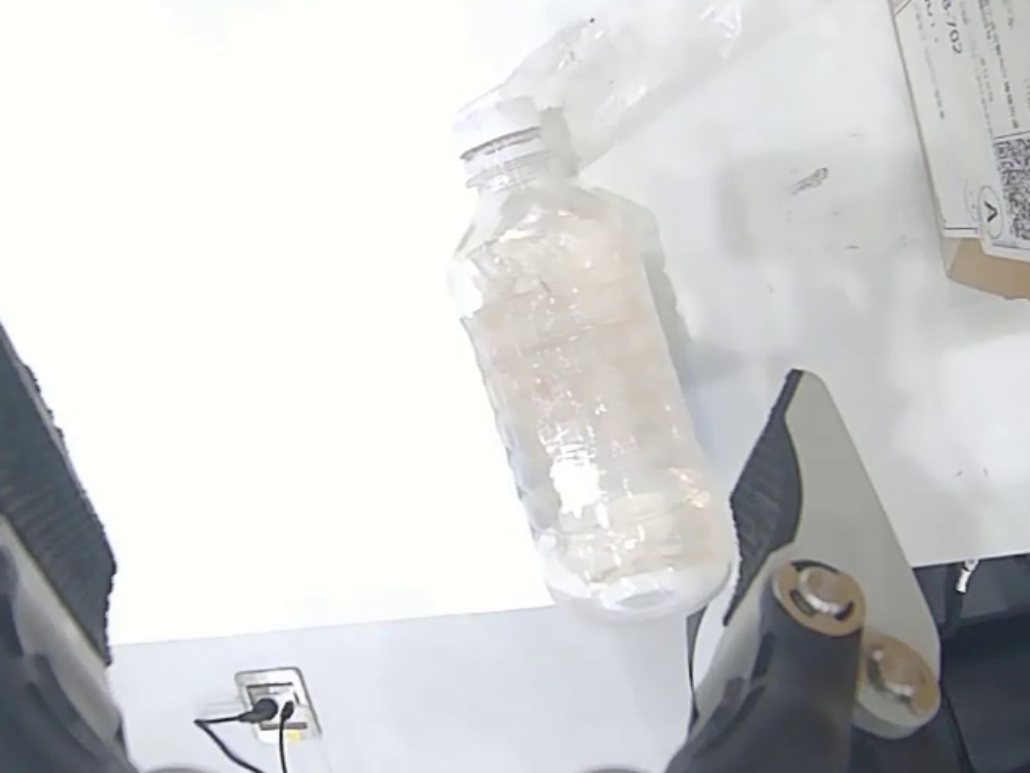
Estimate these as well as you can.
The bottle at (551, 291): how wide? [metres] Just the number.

0.064

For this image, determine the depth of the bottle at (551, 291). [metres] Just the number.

0.260

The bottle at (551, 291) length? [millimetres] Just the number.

185

